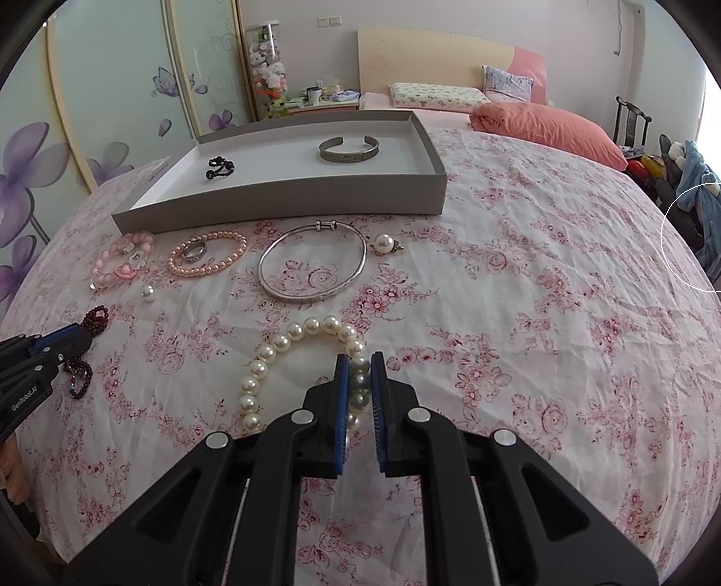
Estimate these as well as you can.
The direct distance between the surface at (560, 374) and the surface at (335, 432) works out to 0.120 m.
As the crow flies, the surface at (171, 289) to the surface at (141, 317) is 0.031 m.
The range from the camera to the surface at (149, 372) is 0.126 m.
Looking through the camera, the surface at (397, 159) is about 0.262 m away.
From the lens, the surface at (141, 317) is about 0.152 m away.
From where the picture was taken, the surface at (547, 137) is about 0.771 m away.
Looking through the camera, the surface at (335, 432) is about 0.071 m away.
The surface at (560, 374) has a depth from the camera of 0.113 m.
